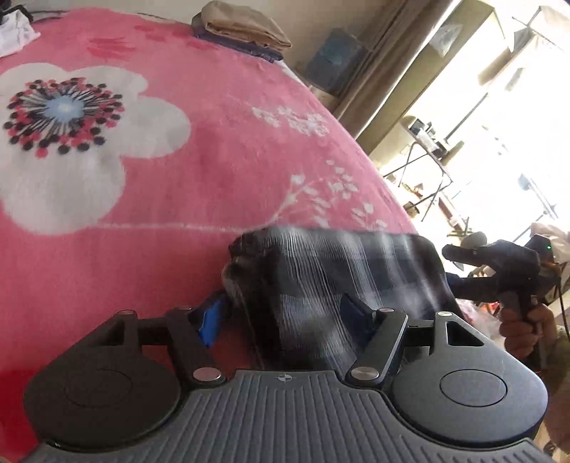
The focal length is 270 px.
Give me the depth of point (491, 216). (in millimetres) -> about 2209 mm
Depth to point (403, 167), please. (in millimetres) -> about 1986 mm
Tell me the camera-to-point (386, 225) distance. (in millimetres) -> about 321 mm
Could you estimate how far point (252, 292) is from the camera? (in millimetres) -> about 149 mm
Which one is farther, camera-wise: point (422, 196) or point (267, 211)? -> point (422, 196)
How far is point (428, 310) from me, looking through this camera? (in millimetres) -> about 243 mm
